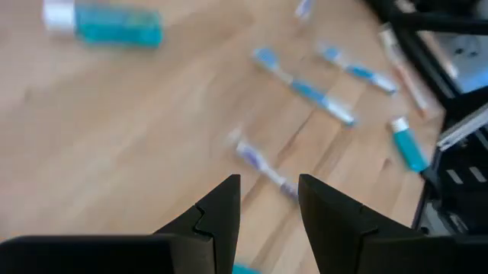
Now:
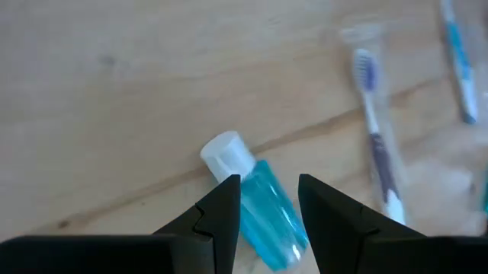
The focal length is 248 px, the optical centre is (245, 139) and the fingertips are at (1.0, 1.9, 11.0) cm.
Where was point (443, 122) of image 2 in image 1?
[333, 138]
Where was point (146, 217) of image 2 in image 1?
out of view
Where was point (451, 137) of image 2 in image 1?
[346, 142]
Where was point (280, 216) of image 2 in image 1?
out of view
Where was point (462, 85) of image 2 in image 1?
[329, 109]
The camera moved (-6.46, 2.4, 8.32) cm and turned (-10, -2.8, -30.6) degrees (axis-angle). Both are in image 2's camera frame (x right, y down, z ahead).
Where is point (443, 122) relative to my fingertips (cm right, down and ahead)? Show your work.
In image 1: (333, 138)
Lens distortion: small
With the camera's turn undone = (333, 138) rotated by (10, 2.8, 30.6) degrees = (346, 145)
Parallax in x = 346 − 443 = -97 px
Pixels from centre = 346 − 245 = 101 px
Depth = (focal length × move right − pixels from centre × move ahead) ÷ parallax = (248 × (-6.46) − 101 × 8.32) ÷ (-97) = (-1602.08 − 840.32) ÷ (-97) = -2442.4 ÷ (-97) = 25.2 cm
Right of the camera ≈ 20.4 cm
Down from the camera ≈ -1.7 cm
Offset = (right, down, depth) − fingertips = (20.4, -1.7, 25.2) − (1.0, 1.9, 11.0) = (19.4, -3.6, 14.2) cm
Between the fingers? no
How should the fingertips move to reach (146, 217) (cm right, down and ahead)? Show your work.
In image 1: out of view, so can't triangulate
Depth by eye ≈ 12.5 cm
Right of the camera = (x − centre x) × depth ÷ focal length = (146 − 245) × 12.5 ÷ 248 = -5.0 cm
Down from the camera = (y − centre y) × depth ÷ focal length = (217 − 139) × 12.5 ÷ 248 = 3.9 cm
Offset = (right, down, depth) − fingertips = (-5.0, 3.9, 12.5) − (1.0, 1.9, 11.0) = (-6.0, 2.0, 1.5) cm
Between the fingers? no
